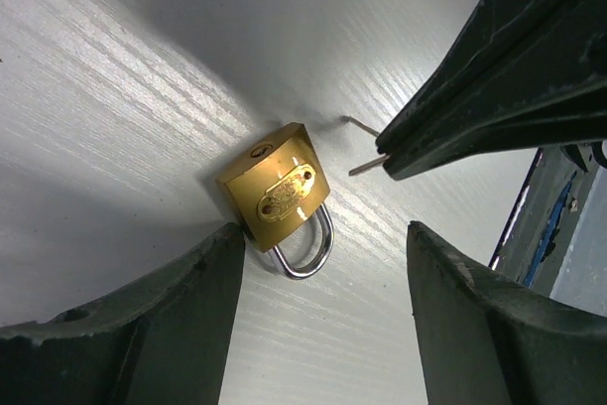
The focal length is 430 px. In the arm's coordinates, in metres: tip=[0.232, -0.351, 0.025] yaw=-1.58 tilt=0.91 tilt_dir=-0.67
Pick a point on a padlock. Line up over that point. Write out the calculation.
Padlock: pixel (272, 183)
Where the gripper would land: (306, 222)
Gap right in the picture ~ -0.014 m
Gap up in the picture ~ 0.017 m
Picture right, in the arm's axes = (cos(yaw), sin(yaw)) = (cos(-1.58), sin(-1.58)) = (-0.009, -1.000)
Picture up, in the arm's axes = (-sin(yaw), cos(yaw)) = (1.000, -0.009)
Move = gap right * picture right + gap up * picture up = -0.014 * (-0.009, -1.000) + 0.017 * (1.000, -0.009) = (0.017, 0.014) m
Goal = tip + move = (0.232, -0.351) + (0.017, 0.014) = (0.249, -0.337) m
Length of the move = sqrt(0.017**2 + 0.014**2) = 0.022 m
Lined up already (within 0.02 m)? 0.022 >= 0.02, so no
